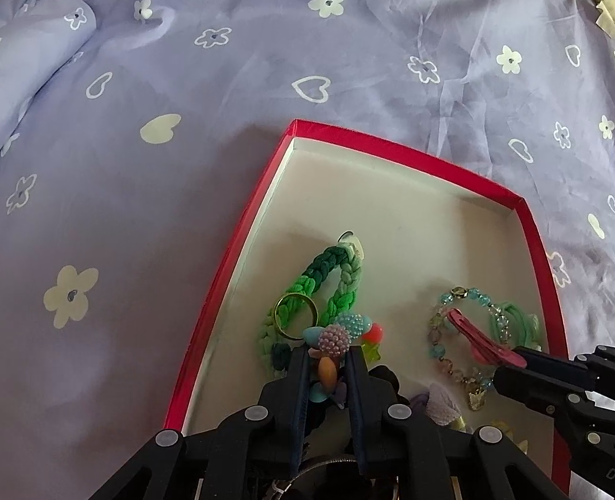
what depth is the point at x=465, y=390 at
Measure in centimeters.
13.6
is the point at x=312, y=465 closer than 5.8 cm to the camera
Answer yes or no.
No
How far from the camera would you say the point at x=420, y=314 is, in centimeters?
16.2
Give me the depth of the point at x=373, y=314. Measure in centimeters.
15.9
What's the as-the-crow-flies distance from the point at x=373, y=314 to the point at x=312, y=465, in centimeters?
8.9
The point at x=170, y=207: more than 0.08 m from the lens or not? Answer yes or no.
Yes
